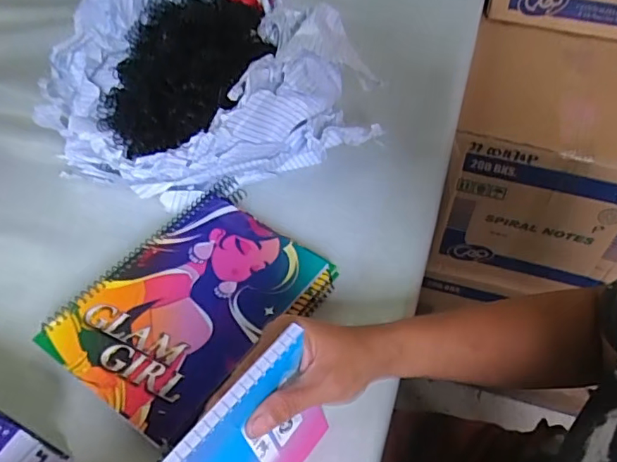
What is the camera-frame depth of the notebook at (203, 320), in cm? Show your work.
Edges: (97, 396), (270, 227)
Physical span across the view ≈ 21.0 cm
Apparent span = √((270 − 97)² + (396 − 227)²) = 242 px
Focal length ≈ 510 px
Depth = focal length × physical span / apparent span = 510 × 21.0 / 242 = 44.3 cm
